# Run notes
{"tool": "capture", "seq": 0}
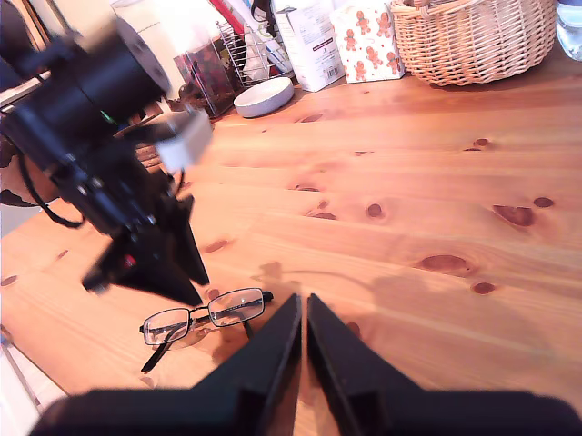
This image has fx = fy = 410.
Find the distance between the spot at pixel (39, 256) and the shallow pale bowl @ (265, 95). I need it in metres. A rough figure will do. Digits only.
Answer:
0.52
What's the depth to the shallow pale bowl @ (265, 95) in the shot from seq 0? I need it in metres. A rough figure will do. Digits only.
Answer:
0.87
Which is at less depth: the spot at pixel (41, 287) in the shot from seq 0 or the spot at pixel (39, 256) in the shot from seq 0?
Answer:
spot at pixel (41, 287) in the shot from seq 0
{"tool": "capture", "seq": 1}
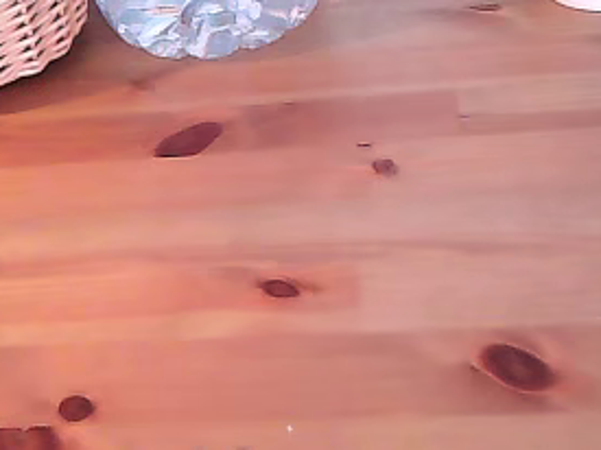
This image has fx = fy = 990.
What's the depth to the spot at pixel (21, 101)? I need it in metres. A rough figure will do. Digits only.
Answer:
0.61
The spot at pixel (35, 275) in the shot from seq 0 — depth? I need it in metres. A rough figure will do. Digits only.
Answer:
0.60
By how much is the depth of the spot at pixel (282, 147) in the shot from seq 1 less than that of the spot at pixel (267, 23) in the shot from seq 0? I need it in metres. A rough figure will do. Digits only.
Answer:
0.30
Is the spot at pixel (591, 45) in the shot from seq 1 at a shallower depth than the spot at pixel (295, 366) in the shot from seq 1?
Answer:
nope
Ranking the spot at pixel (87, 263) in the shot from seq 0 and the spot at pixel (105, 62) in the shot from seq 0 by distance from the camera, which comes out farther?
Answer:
spot at pixel (87, 263) in the shot from seq 0
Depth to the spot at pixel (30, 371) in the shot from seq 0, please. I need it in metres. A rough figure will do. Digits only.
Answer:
0.42
